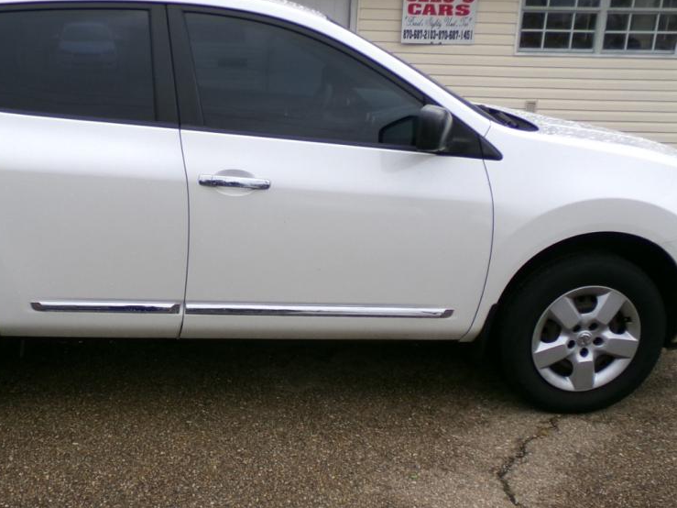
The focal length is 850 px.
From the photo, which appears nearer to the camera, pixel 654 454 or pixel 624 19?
pixel 654 454

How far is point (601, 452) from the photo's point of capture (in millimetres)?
3677

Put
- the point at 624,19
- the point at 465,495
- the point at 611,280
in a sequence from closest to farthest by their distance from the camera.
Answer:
the point at 465,495 → the point at 611,280 → the point at 624,19

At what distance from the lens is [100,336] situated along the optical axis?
3.51 metres

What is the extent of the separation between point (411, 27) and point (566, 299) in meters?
8.07

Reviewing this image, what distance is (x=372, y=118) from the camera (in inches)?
143

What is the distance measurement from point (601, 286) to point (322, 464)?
56.9 inches

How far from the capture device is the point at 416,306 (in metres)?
3.71

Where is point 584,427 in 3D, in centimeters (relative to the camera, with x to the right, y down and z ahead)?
(108, 78, 390)

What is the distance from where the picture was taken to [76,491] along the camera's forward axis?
3.05m

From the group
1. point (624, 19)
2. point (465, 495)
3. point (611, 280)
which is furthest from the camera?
point (624, 19)

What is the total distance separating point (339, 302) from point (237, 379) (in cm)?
87

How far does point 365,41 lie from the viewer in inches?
149

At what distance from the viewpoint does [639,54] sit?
1167 centimetres

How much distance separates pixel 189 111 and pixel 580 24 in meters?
9.21

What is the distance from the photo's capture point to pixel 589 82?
38.5ft

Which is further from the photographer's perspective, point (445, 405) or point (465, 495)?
point (445, 405)

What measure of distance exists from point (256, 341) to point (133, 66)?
1.77 meters

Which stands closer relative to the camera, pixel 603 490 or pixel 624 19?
pixel 603 490

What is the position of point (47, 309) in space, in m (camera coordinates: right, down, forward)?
(-1.21, 0.23, 3.40)

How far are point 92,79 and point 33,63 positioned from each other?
0.24 meters

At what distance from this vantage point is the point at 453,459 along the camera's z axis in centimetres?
353

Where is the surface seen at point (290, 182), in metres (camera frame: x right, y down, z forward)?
(-0.20, -0.29, 3.47)
